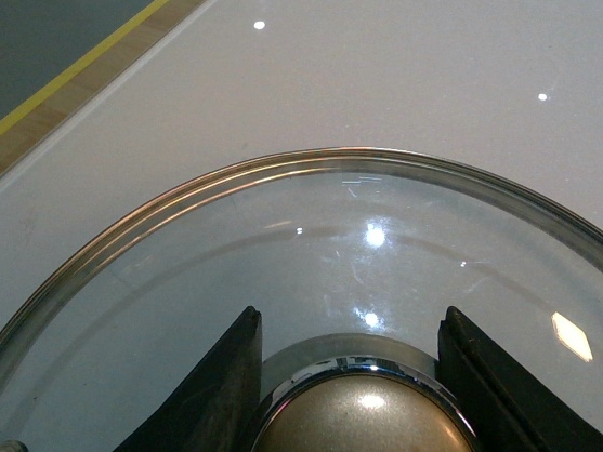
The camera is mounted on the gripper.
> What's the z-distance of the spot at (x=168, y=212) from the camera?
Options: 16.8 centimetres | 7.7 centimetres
16.8 centimetres
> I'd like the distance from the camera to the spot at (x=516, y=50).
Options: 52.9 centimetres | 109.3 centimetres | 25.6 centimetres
25.6 centimetres
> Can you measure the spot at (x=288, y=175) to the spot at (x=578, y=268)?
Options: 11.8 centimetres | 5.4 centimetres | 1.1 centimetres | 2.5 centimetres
11.8 centimetres
